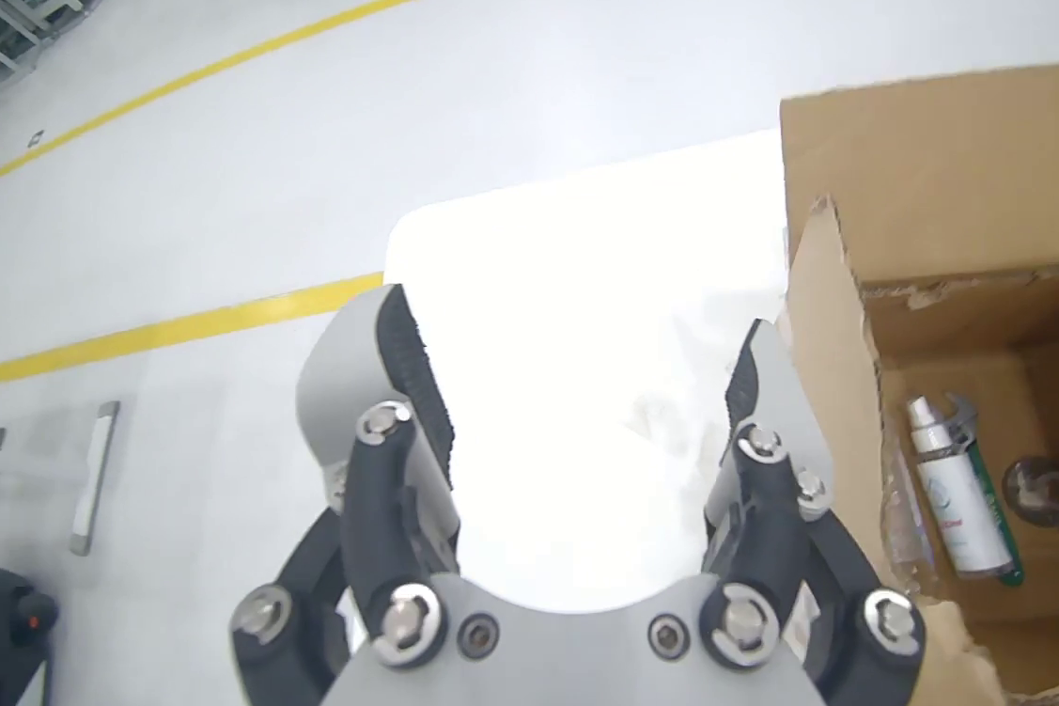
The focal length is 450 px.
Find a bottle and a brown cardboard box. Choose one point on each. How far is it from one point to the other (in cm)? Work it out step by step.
Bottle: at (973, 541), depth ≈ 31.8 cm
Brown cardboard box: at (1015, 221), depth ≈ 25.2 cm
Difference in the image plane ≈ 23.0 cm
Depth difference = 31.8 - 25.2 = 6.6 cm
Total distance = √(difference in the image plane² + depth difference²) = √(23.0² + 6.6²) = 23.9 cm
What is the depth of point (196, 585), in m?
1.111
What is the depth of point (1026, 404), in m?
0.367
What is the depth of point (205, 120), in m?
1.872
